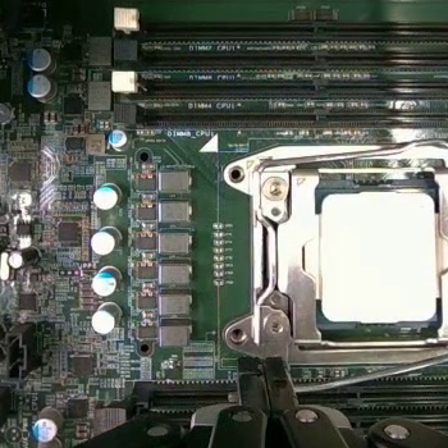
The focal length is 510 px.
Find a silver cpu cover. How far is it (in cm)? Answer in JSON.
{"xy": [374, 240], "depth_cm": 16.8}
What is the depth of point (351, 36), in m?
0.18
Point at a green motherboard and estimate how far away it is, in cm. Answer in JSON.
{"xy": [13, 149], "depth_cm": 17.6}
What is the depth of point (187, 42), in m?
0.18
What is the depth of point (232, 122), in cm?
17.7
